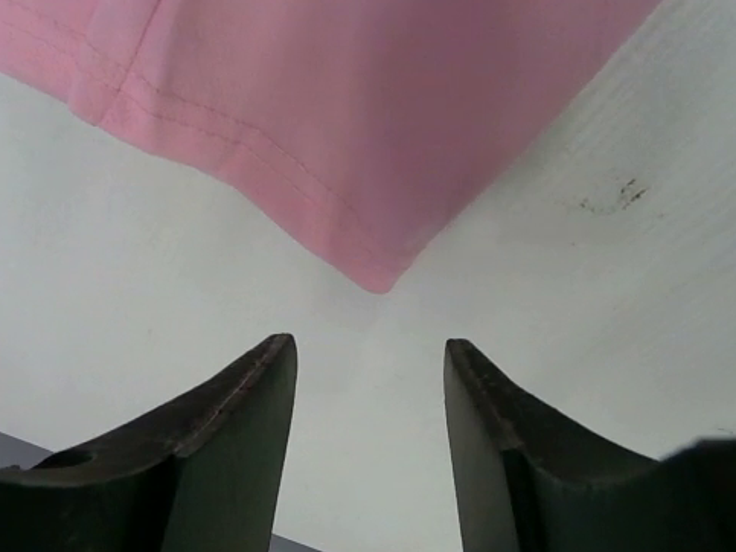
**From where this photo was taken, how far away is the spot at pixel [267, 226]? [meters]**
approximately 0.185 m

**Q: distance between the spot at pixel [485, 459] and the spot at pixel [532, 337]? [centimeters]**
approximately 11.3 cm

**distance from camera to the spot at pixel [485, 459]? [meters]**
approximately 0.092 m

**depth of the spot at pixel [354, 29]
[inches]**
approximately 5.4 in

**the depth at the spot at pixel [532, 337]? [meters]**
approximately 0.199 m

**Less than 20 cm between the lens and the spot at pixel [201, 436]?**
yes

